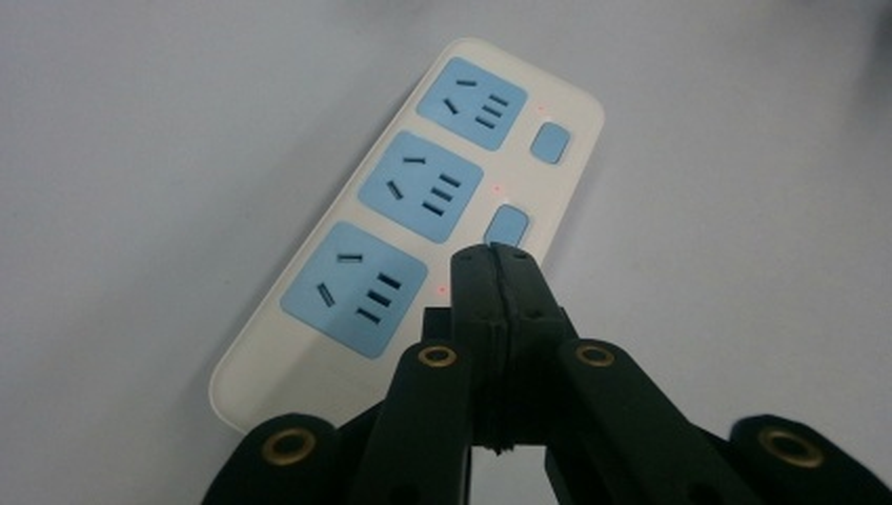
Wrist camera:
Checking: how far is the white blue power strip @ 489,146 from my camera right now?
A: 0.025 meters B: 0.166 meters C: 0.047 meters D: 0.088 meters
B: 0.166 meters
